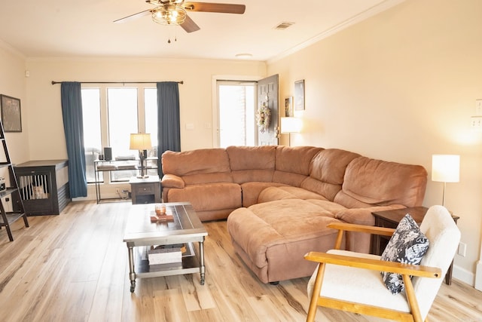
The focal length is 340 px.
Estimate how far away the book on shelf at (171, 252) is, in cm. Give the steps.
Edge pixels: (147, 256), (194, 252)
Physical size ≈ 38.9 cm
Size in pixels = √((194 - 147)² + (256 - 252)²) = 47 px
Distance = focal length × physical size / size in pixels = 340 × 38.9 / 47 = 281.4 cm
